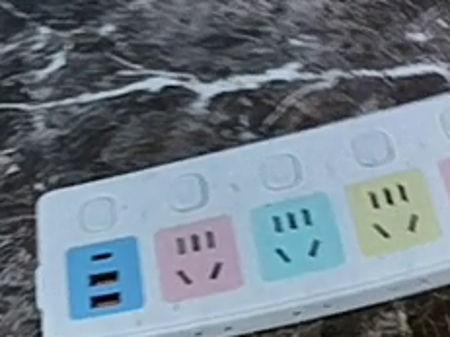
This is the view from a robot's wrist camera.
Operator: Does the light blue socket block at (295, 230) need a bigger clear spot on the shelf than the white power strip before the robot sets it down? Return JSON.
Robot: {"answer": "no"}
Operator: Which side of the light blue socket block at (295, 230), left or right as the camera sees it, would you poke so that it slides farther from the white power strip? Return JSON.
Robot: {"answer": "right"}
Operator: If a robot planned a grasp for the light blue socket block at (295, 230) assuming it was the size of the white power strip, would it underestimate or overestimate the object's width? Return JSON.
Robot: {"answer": "overestimate"}
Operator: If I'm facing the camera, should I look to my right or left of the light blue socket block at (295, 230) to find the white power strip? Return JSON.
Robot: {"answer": "left"}
